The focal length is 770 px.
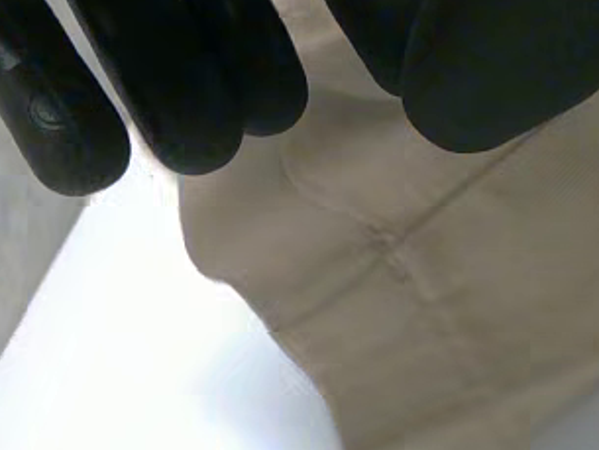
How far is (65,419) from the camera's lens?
1.174ft

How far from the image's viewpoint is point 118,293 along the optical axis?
0.40 m

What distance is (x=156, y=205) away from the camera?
1.387ft

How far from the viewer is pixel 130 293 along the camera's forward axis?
0.38 metres

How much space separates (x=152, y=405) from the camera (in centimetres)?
30.0

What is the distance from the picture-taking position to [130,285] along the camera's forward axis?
388 millimetres

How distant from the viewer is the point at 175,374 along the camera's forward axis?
300 millimetres

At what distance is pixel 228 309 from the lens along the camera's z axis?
0.29 m

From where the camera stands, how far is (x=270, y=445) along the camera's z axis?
9.11 inches
